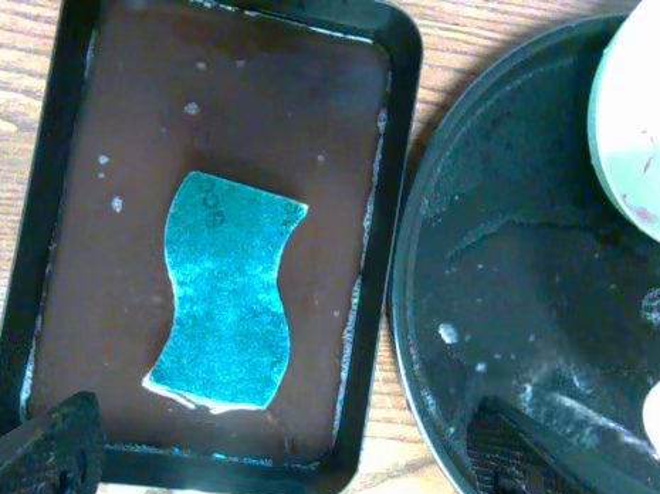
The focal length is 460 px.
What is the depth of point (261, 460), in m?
0.27
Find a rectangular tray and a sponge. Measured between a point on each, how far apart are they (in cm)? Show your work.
Rectangular tray: at (371, 20), depth ≈ 26.0 cm
Sponge: at (219, 369), depth ≈ 26.0 cm
Gap across the image ≈ 21.5 cm
Depth gap = 26.0 − 26.0 = 0.0 cm
Straight-line distance = √(gap across the image² + depth gap²) = √(21.5² + 0.0²) = 21.5 cm
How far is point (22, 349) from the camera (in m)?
0.24
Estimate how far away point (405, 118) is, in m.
0.26
